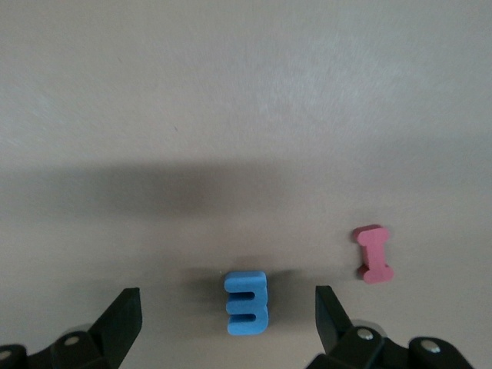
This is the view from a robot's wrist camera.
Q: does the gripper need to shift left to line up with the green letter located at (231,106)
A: I don't see the green letter anywhere in the frame.
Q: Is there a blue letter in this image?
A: Yes
